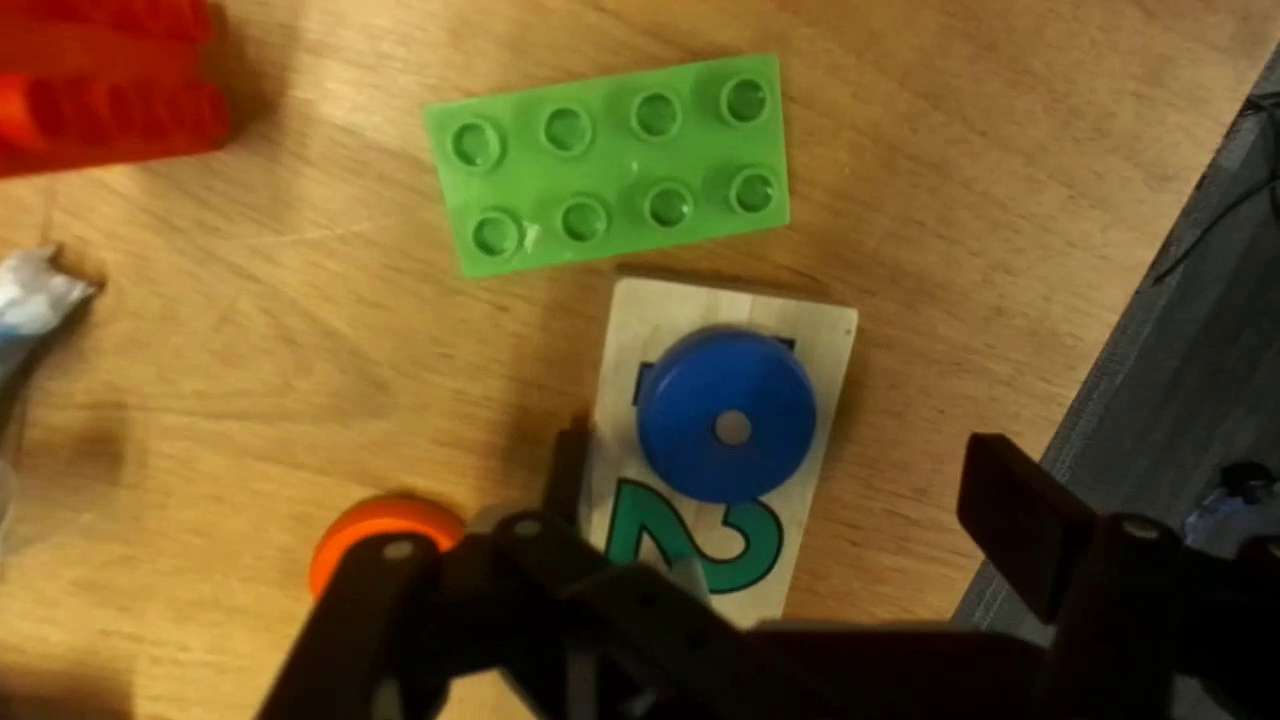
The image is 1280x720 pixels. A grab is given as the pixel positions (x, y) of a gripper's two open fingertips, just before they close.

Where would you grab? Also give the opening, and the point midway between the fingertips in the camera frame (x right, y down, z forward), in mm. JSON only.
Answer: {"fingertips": [[586, 15], [630, 292]], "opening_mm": 55, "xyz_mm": [-7, -41, 148]}

